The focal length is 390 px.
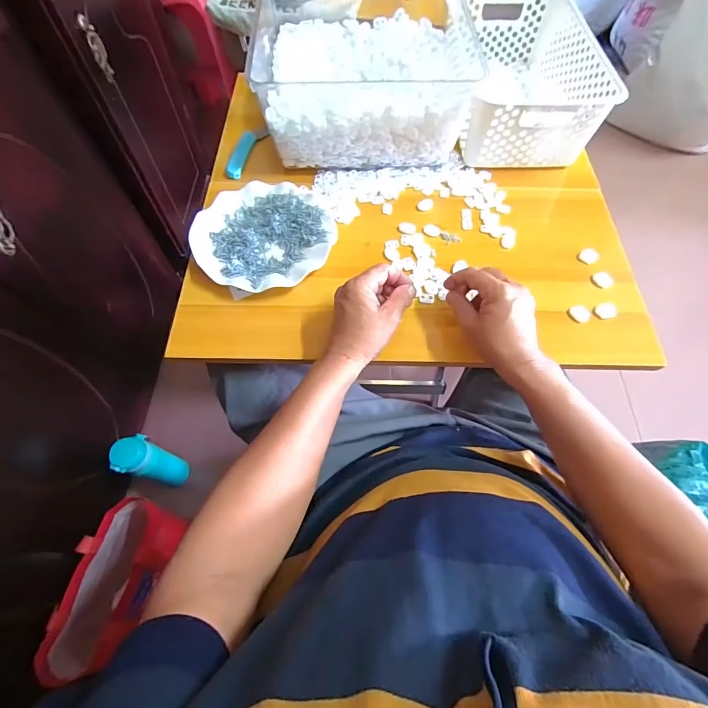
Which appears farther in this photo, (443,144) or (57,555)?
(57,555)

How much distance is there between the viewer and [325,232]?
0.52 m

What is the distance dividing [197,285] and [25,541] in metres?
0.50

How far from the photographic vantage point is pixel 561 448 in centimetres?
37.6

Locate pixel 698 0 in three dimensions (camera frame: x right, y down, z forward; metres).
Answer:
(1.027, -1.053, 1.152)

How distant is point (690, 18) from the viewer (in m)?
1.17

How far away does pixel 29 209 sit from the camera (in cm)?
58.2

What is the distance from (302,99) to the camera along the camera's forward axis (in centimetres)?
55.2

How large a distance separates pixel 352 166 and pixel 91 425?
2.198 ft

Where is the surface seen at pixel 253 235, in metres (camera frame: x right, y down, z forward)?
(-0.136, -0.162, 0.527)

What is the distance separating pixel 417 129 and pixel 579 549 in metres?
0.52

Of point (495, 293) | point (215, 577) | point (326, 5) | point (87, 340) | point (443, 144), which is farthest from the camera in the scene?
point (326, 5)

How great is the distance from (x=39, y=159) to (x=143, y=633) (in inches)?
27.00

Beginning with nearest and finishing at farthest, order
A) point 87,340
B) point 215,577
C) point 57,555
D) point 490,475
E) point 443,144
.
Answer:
point 215,577, point 490,475, point 443,144, point 57,555, point 87,340

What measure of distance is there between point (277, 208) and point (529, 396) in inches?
15.93

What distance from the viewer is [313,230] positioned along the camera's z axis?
52.3cm

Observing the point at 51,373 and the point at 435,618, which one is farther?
the point at 51,373

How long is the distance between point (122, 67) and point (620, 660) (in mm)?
1022

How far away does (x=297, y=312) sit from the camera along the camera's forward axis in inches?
19.81

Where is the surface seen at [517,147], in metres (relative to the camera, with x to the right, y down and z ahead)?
(0.240, -0.302, 0.566)

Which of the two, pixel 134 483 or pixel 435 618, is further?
pixel 134 483

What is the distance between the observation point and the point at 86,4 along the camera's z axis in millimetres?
617

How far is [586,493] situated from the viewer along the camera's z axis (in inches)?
14.06
